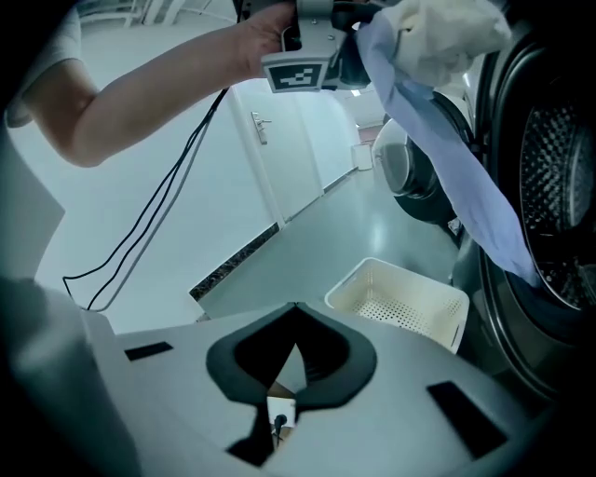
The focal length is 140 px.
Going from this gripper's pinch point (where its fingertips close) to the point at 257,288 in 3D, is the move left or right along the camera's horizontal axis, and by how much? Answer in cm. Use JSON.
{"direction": "left", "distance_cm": 22.8}

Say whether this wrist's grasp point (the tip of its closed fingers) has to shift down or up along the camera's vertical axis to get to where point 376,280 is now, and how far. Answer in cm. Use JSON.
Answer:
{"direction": "down", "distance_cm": 12.6}

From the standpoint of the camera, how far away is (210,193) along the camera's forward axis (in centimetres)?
83.1

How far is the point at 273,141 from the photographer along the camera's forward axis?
1.268 meters

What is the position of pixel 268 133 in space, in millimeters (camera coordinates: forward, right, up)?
(1212, -309, 1007)

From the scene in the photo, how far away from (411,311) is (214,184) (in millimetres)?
1236

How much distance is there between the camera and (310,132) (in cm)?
183.2

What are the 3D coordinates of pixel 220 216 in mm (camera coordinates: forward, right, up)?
(895, -550, 123)

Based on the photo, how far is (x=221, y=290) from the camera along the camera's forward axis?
0.795 meters

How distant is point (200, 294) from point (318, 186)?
191.6cm

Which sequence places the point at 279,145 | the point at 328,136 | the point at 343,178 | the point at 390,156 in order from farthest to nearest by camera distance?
1. the point at 343,178
2. the point at 328,136
3. the point at 279,145
4. the point at 390,156

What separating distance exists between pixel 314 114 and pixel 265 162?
1.616 meters

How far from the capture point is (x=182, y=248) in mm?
694

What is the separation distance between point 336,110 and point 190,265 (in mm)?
4266

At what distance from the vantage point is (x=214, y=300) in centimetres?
72.4

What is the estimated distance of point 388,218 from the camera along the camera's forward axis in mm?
979

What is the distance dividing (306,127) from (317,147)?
35.0 centimetres

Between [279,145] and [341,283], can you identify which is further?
[279,145]

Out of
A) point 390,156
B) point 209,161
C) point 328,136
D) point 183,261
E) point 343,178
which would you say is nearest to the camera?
point 390,156

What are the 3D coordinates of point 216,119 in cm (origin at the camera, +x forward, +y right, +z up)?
(78.6, -62.4, 86.1)

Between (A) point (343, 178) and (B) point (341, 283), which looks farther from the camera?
(A) point (343, 178)

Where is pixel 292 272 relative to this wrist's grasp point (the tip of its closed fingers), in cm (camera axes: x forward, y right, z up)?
(67.1, -3.1, -16.4)

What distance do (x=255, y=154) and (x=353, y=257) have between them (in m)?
1.140

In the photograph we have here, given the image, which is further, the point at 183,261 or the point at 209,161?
the point at 209,161

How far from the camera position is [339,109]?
117.70 inches

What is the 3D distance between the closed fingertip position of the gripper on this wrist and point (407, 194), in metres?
0.530

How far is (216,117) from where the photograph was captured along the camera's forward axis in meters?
0.783
